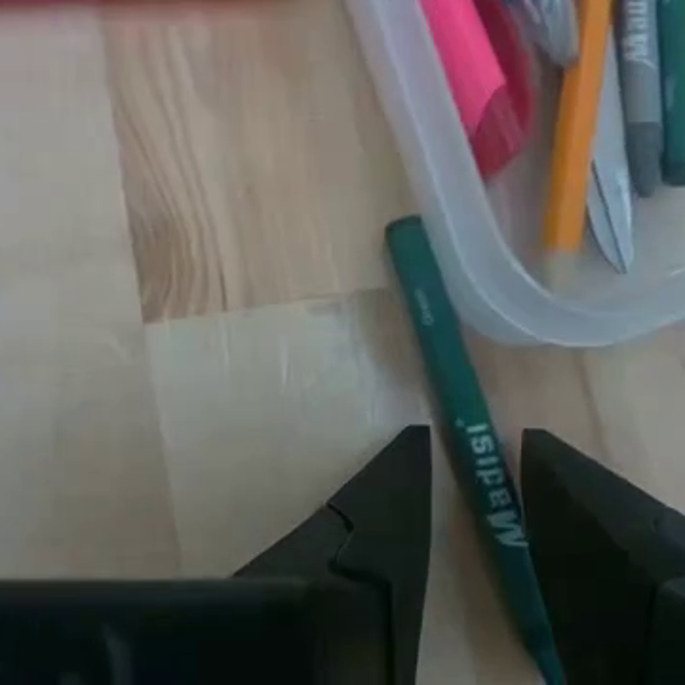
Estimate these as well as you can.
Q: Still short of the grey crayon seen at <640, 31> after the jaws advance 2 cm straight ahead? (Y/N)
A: Y
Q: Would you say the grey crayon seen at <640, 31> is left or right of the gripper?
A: Right.
